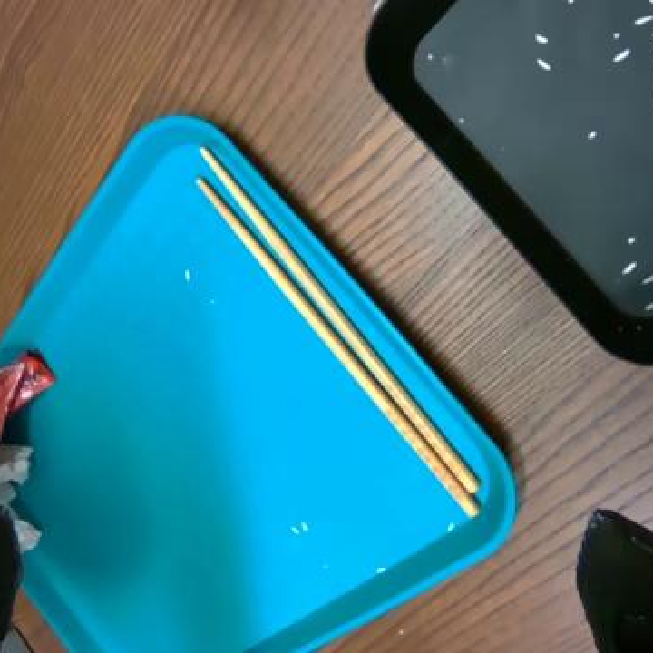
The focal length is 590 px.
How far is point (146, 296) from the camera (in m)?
0.385
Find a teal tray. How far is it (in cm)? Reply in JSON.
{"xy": [234, 501], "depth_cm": 39.4}
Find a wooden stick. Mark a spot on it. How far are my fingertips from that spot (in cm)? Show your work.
Where the fingertips would meet: pixel (294, 540), depth ≈ 9.5 cm
Wooden stick: pixel (278, 245), depth ≈ 33.0 cm
Ahead = object depth - fingertip depth = 33.0 - 9.5 = 23.5 cm
Right of the fingertips ≈ -1.0 cm
Down from the fingertips ≈ -7.8 cm
Total distance = √(ahead² + right² + down²) = √(23.5² + (-1.0)² + (-7.8)²) = 24.8 cm
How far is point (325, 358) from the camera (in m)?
0.338
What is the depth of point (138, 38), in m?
0.344
